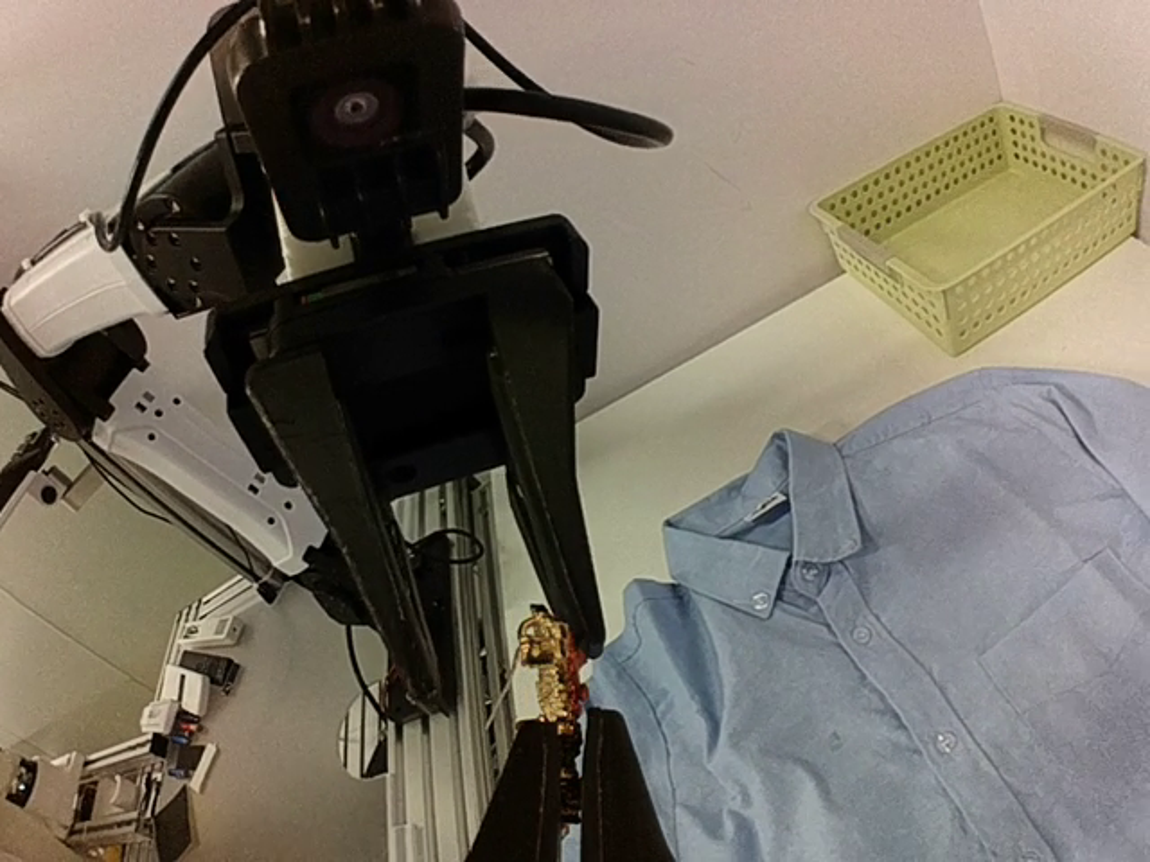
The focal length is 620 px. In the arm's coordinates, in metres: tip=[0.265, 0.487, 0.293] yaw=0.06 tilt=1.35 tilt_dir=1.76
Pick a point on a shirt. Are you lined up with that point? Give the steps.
Shirt: at (888, 665)
Spot straight below the gripper: (558, 747)
Error right in the picture ≈ 0.068 m
Error up in the picture ≈ 0.109 m
Picture right, in the arm's axes = (cos(yaw), sin(yaw)) = (cos(0.06), sin(0.06)) = (0.998, 0.060)
Picture up, in the arm's axes = (-sin(yaw), cos(yaw)) = (-0.060, 0.998)
Move = error right × picture right + error up × picture up = 0.068 × (0.998, 0.060) + 0.109 × (-0.060, 0.998) = (0.061, 0.113) m
New position = tip + move = (0.265, 0.487) + (0.061, 0.113) = (0.326, 0.600) m
Distance to move = √(0.061² + 0.113²) = 0.128 m
Lined up (within 0.02 m)? 0.128 ≥ 0.02, so no
